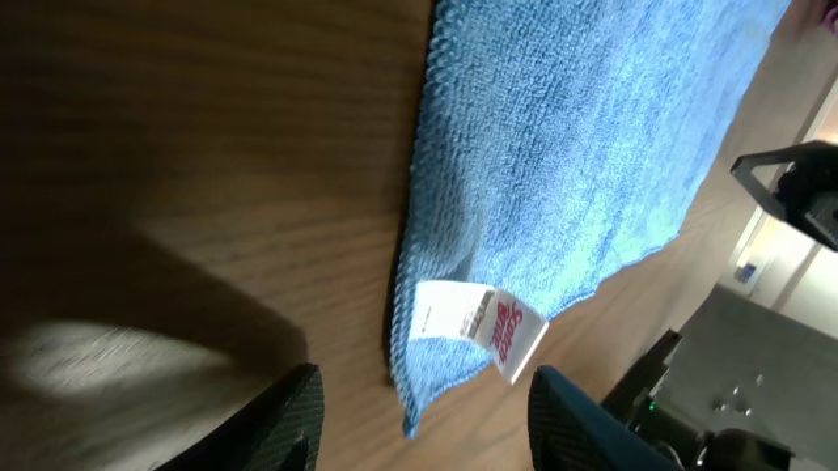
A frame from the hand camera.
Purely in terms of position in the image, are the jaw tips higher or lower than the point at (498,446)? Higher.
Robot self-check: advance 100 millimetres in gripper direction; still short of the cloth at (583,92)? No.
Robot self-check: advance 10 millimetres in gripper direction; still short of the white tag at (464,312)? Yes.
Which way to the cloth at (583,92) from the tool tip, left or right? Right.
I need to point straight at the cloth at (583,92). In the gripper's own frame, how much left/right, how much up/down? 2.0 inches right and 2.1 inches up.
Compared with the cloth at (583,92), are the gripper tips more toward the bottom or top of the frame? Bottom.
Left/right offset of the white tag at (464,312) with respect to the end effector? 0.5 inches right.
